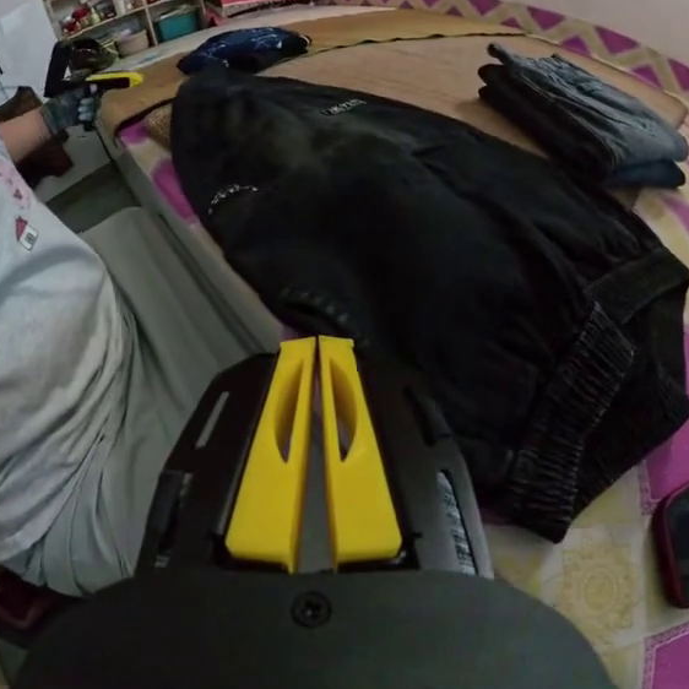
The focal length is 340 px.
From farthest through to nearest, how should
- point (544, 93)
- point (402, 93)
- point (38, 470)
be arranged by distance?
point (402, 93) → point (544, 93) → point (38, 470)

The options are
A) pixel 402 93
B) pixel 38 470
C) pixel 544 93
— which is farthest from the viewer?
pixel 402 93

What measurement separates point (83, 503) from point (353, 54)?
3.800 feet

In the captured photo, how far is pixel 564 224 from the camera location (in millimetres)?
301

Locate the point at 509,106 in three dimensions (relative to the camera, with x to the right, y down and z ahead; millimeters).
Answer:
(291, -407, 478)

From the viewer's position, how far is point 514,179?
0.37 meters

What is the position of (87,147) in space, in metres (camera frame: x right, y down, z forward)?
(-1.799, -1.410, 1.793)

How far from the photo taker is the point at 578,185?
362 mm

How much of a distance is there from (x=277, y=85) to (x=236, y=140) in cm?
32.7

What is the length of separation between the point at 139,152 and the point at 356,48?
2.477ft

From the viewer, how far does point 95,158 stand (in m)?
1.89

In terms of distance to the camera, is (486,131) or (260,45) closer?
(486,131)

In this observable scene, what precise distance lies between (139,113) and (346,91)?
20.36 inches

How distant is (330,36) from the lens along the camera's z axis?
3.214 ft

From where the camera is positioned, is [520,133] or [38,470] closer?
[38,470]

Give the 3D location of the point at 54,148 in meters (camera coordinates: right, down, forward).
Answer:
(-1.969, -1.361, 1.620)

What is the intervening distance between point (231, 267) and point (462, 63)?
93.1cm

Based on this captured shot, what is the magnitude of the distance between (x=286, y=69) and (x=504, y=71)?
54.9 centimetres

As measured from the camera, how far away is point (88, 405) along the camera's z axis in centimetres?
31.0

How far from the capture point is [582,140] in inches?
14.18

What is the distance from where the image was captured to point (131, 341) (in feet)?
1.33

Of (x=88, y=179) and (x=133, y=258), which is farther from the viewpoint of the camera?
(x=88, y=179)

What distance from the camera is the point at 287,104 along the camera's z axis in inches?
21.17
